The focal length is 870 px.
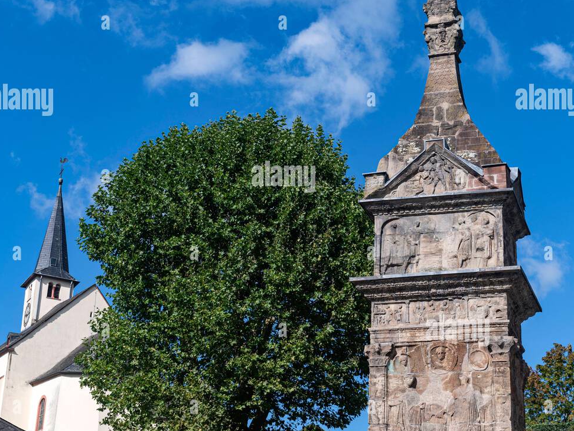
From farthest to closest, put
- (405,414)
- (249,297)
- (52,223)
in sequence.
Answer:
(52,223) > (249,297) > (405,414)

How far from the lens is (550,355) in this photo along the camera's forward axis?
5133 cm

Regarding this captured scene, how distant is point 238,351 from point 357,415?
452cm

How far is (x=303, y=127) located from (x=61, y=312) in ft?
105

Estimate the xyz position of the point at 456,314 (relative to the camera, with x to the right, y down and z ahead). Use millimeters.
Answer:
(2883, 1690, 14777)

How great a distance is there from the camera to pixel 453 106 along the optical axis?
16441 millimetres

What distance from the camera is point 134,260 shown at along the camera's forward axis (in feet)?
84.5

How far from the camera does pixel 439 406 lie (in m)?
14.4

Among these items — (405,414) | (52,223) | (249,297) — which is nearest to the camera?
(405,414)

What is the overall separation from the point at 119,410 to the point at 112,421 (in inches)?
24.1

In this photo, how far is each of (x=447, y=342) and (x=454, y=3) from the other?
6.74 metres

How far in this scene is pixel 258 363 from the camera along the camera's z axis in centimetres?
2353

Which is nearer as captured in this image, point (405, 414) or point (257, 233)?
point (405, 414)

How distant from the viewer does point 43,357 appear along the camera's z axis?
53648 millimetres

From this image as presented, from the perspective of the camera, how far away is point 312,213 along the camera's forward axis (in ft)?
81.8

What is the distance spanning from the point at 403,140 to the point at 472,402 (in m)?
5.06

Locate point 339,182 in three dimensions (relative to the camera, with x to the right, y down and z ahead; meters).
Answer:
(1.63, -1.00, 26.70)

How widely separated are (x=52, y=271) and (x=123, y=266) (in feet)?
161

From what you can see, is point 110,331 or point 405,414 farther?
point 110,331

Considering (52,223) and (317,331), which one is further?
(52,223)

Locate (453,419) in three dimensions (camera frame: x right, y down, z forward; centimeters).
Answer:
(272, 334, 1423)

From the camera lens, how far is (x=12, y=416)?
5225 cm

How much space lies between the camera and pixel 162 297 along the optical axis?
83.8 ft
